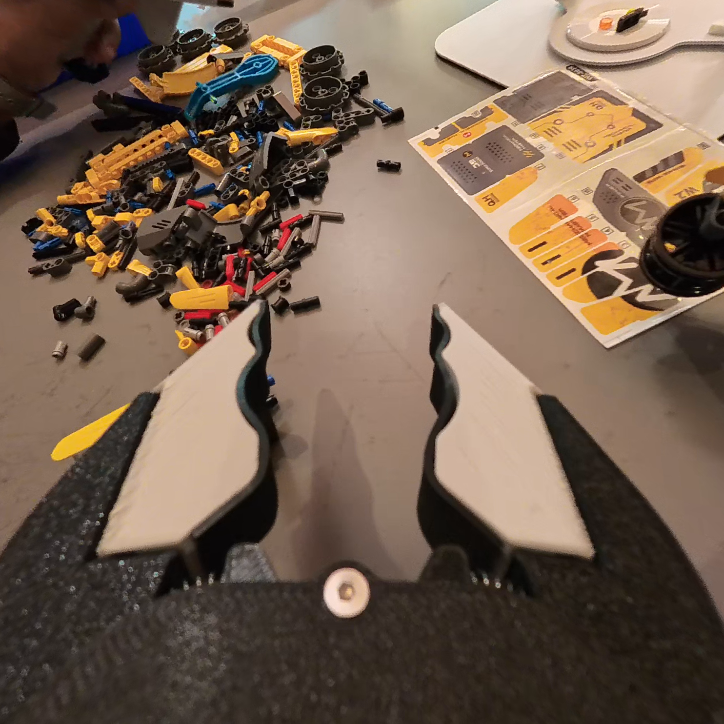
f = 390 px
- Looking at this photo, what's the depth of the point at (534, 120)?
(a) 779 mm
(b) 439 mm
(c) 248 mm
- (c) 248 mm
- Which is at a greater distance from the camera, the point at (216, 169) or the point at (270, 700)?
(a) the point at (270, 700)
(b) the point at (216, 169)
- (b) the point at (216, 169)
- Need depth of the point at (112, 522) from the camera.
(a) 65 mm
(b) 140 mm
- (a) 65 mm
